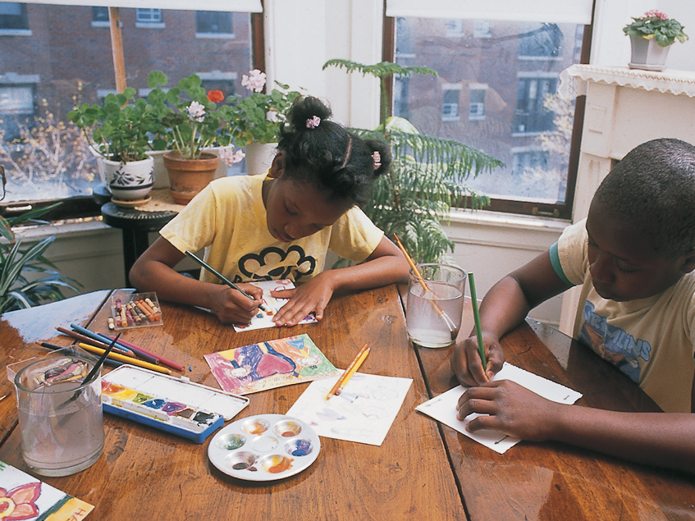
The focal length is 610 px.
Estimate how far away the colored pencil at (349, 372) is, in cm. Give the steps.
Edge pixels: (369, 346), (326, 400)
True span across the line of sight: about 12.2 cm
Span in the image = sqrt((369 - 326)^2 + (400 - 346)^2) = 69 px
Depth = focal length * true span / span in the image = 610 * 12.2 / 69 = 107.9 cm
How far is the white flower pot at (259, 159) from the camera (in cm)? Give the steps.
Edge pixels: (245, 151), (277, 151)
True span across the line of sight: about 12.9 cm
Span in the image = 277 - 245 = 32 px
Depth = focal length * true span / span in the image = 610 * 12.9 / 32 = 245.9 cm
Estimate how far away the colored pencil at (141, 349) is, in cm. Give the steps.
Edge pixels: (100, 333), (184, 369)
True span across the line of sight: about 16.3 cm
Span in the image = sqrt((184 - 100)^2 + (369 - 333)^2) = 91 px
Depth = focal length * true span / span in the image = 610 * 16.3 / 91 = 109.3 cm
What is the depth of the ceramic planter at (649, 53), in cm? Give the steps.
Edge pixels: (631, 46), (670, 46)
True span across the line of sight: about 15.0 cm
Span in the image = 670 - 631 = 39 px
Depth = focal length * true span / span in the image = 610 * 15.0 / 39 = 234.6 cm
